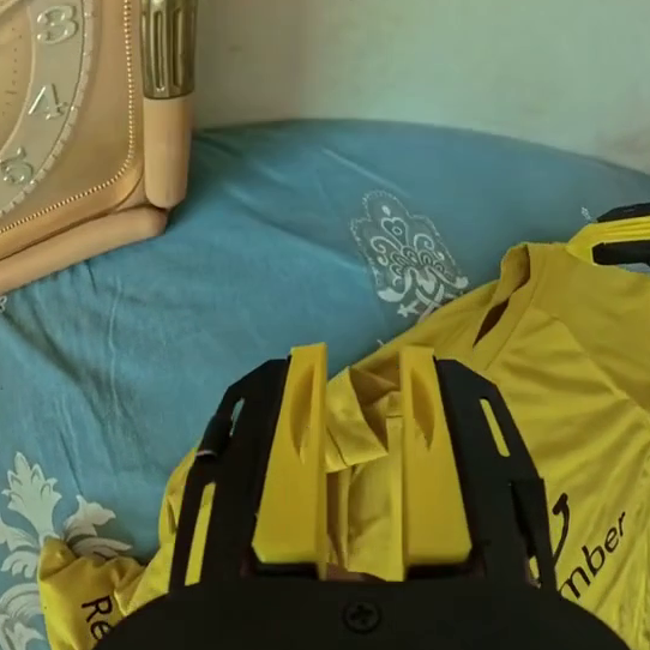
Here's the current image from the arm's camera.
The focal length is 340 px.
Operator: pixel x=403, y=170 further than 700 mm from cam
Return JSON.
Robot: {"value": false}
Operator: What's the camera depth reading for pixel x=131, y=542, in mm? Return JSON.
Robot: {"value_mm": 213}
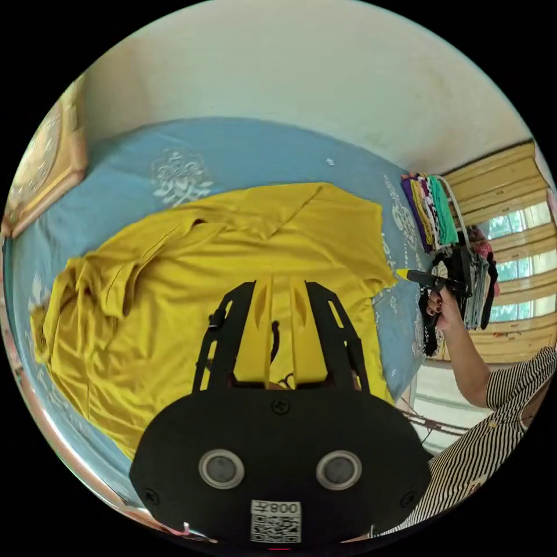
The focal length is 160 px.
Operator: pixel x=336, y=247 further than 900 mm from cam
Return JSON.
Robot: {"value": false}
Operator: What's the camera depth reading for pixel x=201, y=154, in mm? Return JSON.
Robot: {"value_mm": 254}
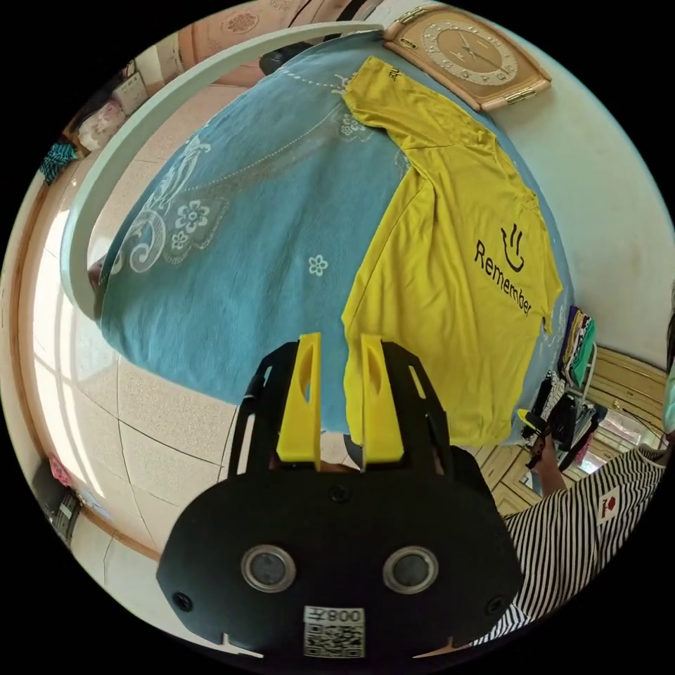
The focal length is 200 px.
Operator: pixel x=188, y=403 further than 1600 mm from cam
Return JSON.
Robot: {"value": false}
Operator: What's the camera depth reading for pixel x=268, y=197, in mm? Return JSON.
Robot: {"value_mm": 194}
